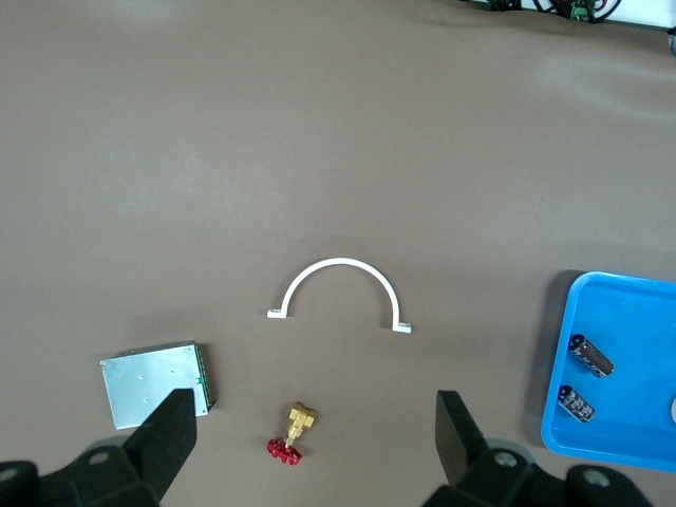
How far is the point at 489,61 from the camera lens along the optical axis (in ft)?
1.846

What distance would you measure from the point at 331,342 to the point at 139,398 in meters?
0.270

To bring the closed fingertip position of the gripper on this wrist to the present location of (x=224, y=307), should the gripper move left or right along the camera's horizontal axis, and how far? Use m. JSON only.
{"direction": "left", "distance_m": 0.156}

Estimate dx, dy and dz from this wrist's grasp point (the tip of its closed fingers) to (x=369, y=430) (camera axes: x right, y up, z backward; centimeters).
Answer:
(5.1, -18.9, -43.0)

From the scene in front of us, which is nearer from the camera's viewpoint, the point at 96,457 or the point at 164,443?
the point at 96,457

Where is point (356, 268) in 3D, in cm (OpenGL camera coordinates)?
(2.1, -1.5, -57.9)

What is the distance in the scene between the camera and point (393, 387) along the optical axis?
591mm

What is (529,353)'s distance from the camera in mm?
590

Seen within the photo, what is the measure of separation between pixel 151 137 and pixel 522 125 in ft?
1.694

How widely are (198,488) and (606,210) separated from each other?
0.716 meters

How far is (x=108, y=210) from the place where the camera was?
569 millimetres

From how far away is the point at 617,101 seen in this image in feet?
1.865

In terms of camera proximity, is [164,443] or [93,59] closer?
[164,443]

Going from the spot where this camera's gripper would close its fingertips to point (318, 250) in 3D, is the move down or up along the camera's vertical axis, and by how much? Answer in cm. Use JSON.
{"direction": "up", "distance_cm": 7.2}

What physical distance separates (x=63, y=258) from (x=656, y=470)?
3.002ft

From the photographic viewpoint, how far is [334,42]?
0.559 meters

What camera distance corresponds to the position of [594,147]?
0.572 metres

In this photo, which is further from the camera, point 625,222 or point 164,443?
point 625,222

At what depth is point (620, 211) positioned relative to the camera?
0.578 metres

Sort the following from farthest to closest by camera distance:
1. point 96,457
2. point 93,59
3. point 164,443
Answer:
point 93,59, point 164,443, point 96,457

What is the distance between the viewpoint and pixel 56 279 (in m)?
0.574

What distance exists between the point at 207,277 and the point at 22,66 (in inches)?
14.93

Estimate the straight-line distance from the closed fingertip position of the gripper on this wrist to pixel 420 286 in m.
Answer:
0.436

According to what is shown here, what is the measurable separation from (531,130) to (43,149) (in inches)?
26.75

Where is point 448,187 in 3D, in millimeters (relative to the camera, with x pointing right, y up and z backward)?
(150, 99, -573)

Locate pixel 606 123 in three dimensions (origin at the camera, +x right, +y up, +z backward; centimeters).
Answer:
(37.3, 19.0, -57.0)

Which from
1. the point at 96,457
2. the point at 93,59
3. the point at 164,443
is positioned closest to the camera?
the point at 96,457
